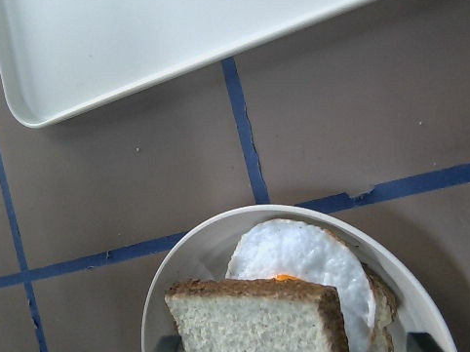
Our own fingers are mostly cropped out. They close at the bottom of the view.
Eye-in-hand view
how far ahead of the gripper tips is the bread near (267, 344) along its axis
Give it in centimetres. -> About 8.3cm.
i need the depth for the plate near (200, 256)
Give it in centimetres. -> About 29.2cm.
Give me the side offset to the bread near (267, 344), measured from the fingertips. Give it in centimetres. -> Left: 0.8cm.
In this wrist-cam shot, is the plate near (200, 256) right of the fingers? Reply YES or NO. -> NO.
